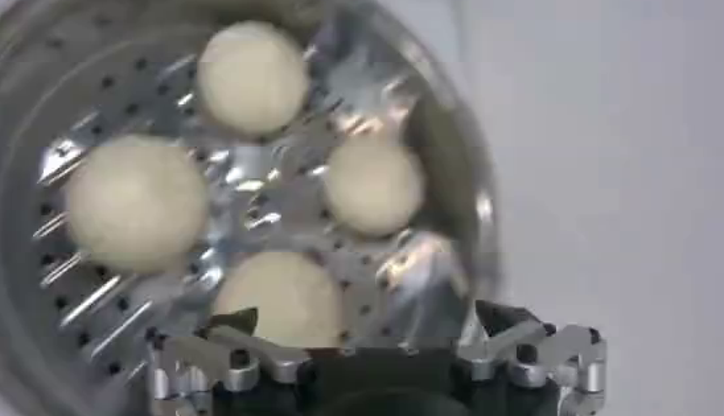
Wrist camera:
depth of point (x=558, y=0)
Approx. 506mm
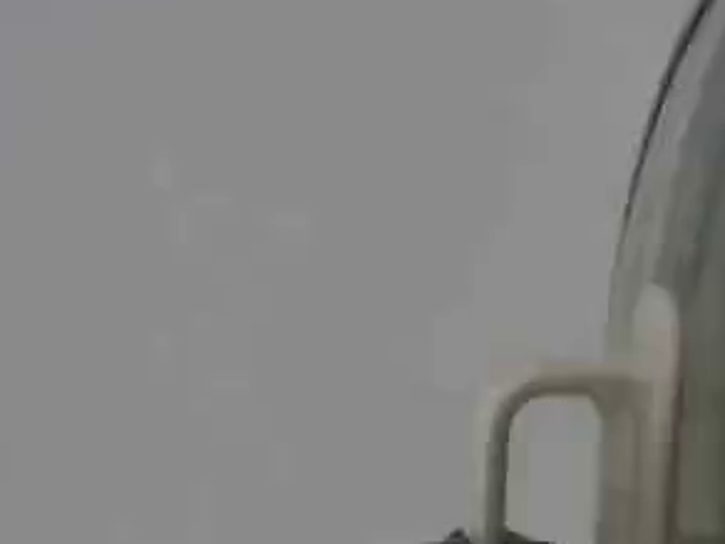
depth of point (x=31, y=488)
Approx. 532mm
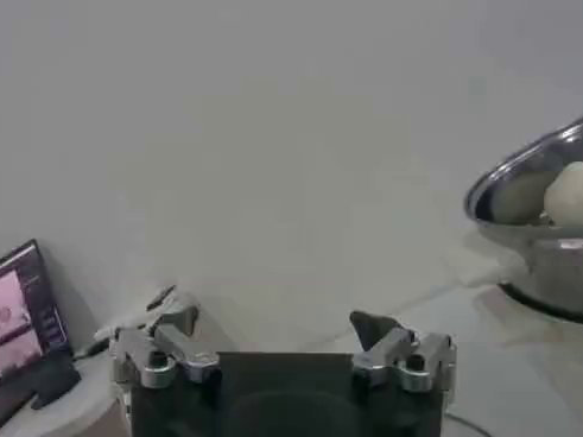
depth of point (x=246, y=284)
Approx. 747mm
